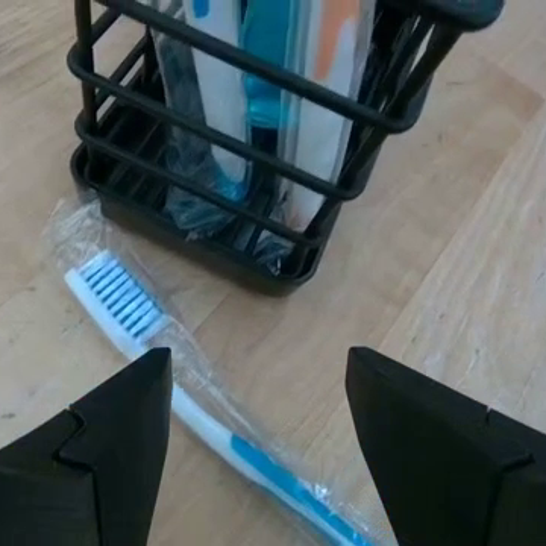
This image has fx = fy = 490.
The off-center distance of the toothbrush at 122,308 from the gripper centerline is 3.6 cm to the left.
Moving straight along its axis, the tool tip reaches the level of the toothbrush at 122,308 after 3.2 cm.
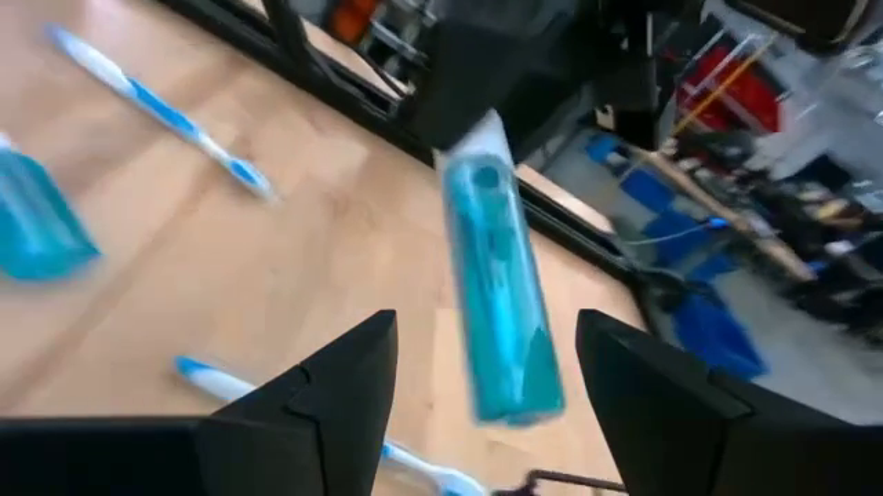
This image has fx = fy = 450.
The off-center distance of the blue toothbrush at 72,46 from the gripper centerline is 27.4 cm to the left.
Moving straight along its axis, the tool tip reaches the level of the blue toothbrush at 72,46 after 24.8 cm.
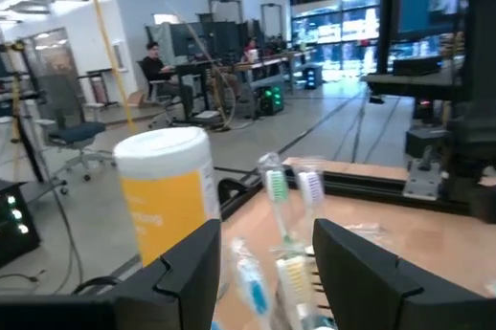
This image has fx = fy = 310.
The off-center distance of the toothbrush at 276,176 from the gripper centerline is 2.5 cm to the right.
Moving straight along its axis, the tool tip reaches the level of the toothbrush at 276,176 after 17.1 cm.
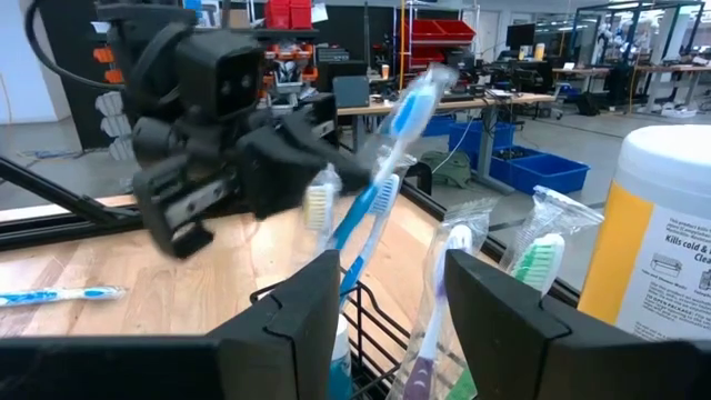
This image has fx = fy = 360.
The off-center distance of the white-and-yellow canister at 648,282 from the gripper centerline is 14.9 cm to the right.
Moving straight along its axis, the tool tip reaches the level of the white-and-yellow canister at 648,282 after 7.2 cm.
